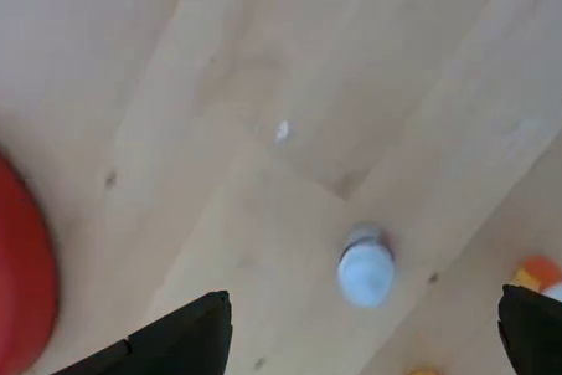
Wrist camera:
Input: What depth does the camera see the small bottle at (365, 268) at (cm)? Spell it out.
Output: twelve centimetres
